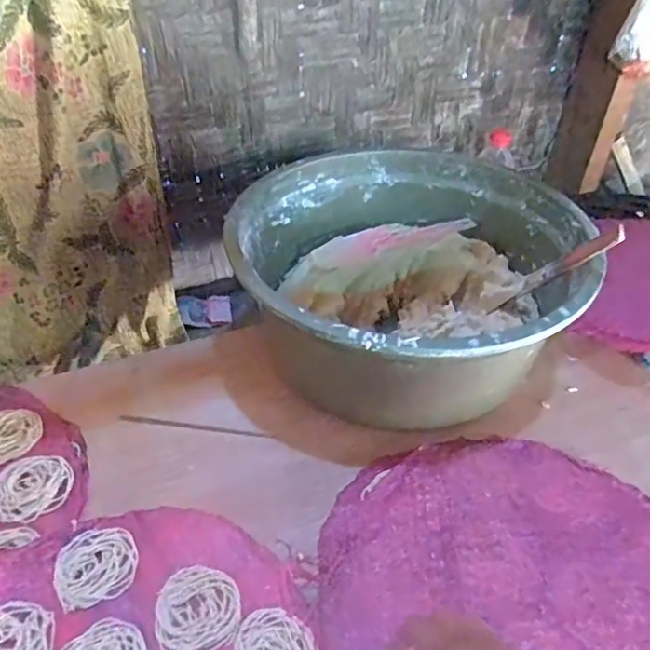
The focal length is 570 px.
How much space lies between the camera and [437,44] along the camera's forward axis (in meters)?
0.864

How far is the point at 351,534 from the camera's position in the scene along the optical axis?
541 millimetres

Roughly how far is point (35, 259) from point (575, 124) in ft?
2.916

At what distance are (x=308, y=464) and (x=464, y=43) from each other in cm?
68.3

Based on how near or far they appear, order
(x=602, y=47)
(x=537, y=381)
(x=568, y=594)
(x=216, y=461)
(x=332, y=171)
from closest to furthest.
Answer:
(x=568, y=594), (x=216, y=461), (x=537, y=381), (x=332, y=171), (x=602, y=47)

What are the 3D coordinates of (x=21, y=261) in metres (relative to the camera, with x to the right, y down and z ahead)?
(-0.374, -0.079, 0.704)

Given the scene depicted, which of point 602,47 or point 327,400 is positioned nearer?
point 327,400

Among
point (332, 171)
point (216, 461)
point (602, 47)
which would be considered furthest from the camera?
point (602, 47)

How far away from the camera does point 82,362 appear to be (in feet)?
2.605

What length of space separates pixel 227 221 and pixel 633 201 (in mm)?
753

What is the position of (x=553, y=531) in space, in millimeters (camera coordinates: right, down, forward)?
(216, 195, 540)

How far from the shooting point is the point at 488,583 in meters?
0.500

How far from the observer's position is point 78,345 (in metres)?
0.780

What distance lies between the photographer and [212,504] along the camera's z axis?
573 mm

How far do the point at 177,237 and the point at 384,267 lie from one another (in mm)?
326

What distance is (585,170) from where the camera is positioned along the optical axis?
101.8 cm

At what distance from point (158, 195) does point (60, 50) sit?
0.708 feet

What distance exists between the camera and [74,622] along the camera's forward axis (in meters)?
0.481

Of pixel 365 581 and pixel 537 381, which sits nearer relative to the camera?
pixel 365 581

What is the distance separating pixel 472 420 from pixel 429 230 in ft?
0.914

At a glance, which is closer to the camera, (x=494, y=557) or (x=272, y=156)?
(x=494, y=557)

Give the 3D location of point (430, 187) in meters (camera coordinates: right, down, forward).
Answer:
(0.153, -0.198, 0.824)

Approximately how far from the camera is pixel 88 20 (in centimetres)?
62.3
